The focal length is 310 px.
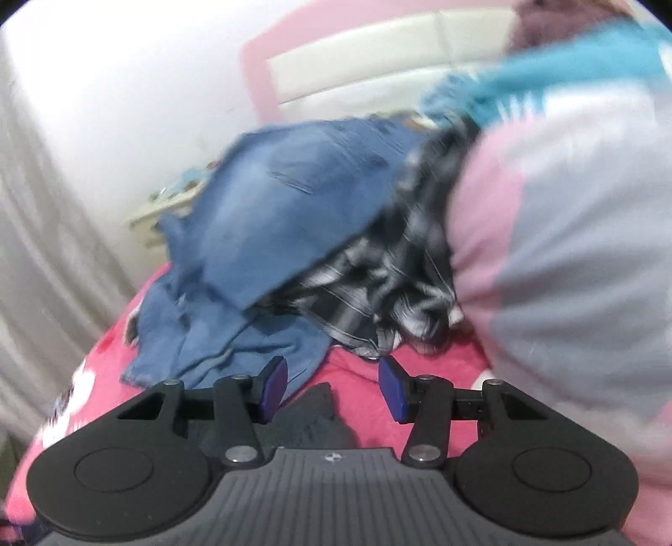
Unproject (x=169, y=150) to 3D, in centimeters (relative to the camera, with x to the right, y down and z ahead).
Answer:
(-81.2, -70.0, 129.2)

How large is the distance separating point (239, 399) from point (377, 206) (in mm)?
268

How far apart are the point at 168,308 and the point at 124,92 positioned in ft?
4.593

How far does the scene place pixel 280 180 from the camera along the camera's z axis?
33.2 centimetres

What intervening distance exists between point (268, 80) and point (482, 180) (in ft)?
3.550

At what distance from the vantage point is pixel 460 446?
219 mm

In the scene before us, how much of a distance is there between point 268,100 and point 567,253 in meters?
1.179

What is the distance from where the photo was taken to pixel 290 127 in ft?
1.290

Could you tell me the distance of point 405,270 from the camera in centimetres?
28.1

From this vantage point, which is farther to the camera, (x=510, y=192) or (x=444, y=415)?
(x=510, y=192)

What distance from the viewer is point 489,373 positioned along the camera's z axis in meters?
0.262

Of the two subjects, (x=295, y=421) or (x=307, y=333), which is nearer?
(x=295, y=421)

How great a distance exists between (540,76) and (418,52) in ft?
2.336

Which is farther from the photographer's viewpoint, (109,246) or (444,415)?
(109,246)

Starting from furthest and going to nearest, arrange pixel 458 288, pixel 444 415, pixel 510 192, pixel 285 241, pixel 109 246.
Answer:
pixel 109 246
pixel 285 241
pixel 458 288
pixel 510 192
pixel 444 415

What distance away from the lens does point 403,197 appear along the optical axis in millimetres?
281

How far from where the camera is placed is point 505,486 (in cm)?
4.5

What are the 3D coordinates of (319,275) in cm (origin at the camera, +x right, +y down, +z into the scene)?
(-1.4, -1.7, 33.6)

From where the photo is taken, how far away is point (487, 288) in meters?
0.193

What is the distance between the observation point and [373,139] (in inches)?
13.58

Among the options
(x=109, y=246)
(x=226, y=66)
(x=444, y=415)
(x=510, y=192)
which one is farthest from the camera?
(x=109, y=246)

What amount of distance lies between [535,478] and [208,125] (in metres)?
1.507

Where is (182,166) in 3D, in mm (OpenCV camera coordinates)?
(-750, -624, 1357)
